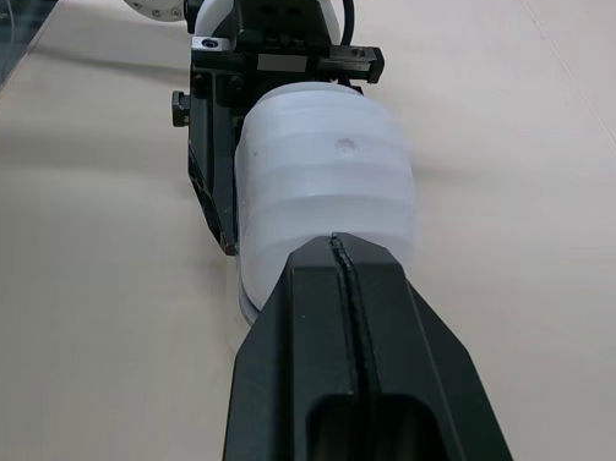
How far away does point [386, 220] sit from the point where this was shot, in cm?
11.1

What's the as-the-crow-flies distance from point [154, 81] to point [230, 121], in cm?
15.0

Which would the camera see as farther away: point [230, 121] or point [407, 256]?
point [230, 121]

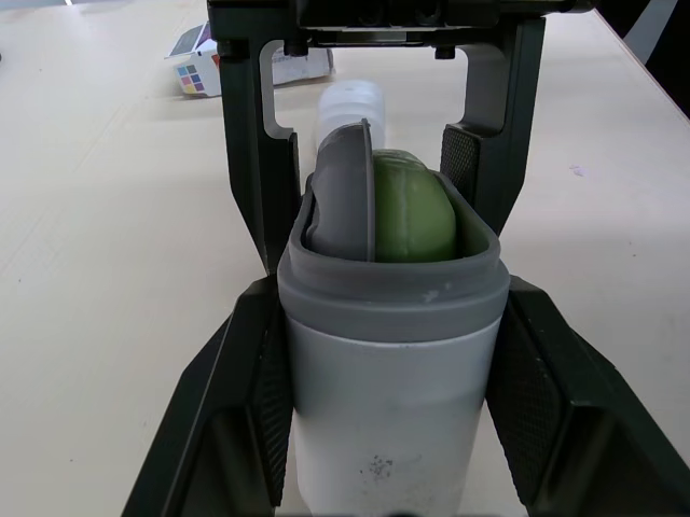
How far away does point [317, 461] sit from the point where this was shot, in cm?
8.6

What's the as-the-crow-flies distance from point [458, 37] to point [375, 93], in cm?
16.3

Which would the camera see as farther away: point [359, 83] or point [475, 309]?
point [359, 83]

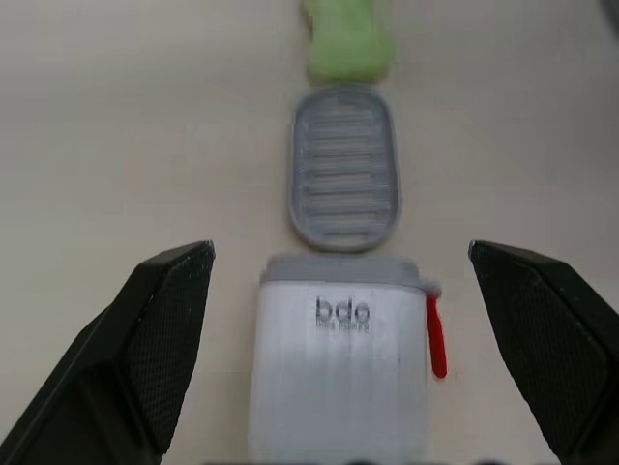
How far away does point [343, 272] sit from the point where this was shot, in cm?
13.6

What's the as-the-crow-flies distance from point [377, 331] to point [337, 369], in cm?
1.8

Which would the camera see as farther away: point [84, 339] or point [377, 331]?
point [377, 331]

